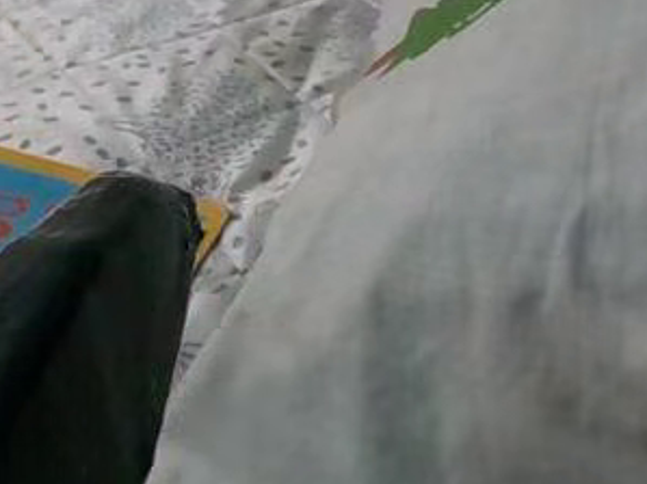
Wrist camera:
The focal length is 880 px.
the spot at (x=604, y=318) range from camera (m):
0.206
3D dist the spot at (x=487, y=11) to the spot at (x=70, y=57) (m):
0.338
the spot at (x=622, y=163) depth estimate (m):
0.211
the spot at (x=487, y=11) range from camera (m):
0.265
the spot at (x=596, y=327) z-depth (m):
0.207
